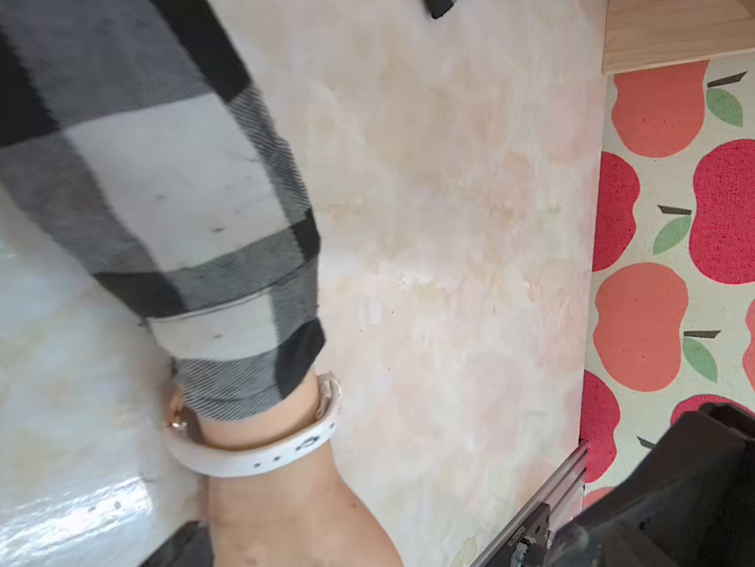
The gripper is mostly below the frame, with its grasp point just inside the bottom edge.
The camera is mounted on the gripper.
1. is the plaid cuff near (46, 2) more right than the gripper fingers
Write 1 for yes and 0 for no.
0
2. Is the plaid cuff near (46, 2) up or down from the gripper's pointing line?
up
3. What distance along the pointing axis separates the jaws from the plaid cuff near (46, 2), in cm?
6
